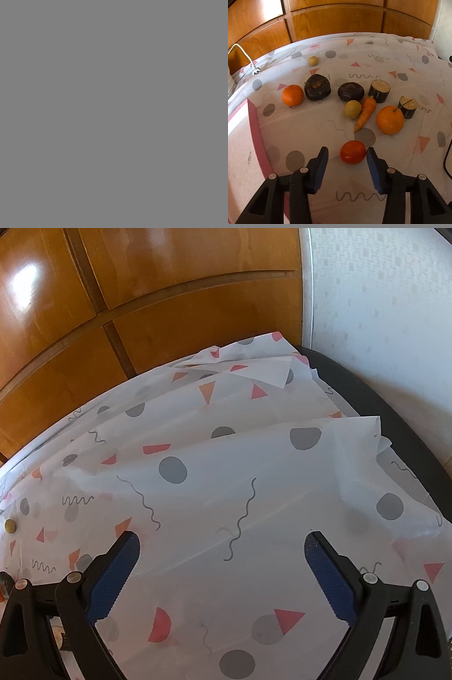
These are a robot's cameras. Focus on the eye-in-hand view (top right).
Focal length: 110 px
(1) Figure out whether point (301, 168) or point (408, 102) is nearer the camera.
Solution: point (301, 168)
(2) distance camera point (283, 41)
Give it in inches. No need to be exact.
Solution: 12 in
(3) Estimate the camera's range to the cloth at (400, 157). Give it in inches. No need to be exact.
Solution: 5 in
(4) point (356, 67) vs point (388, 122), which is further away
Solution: point (356, 67)
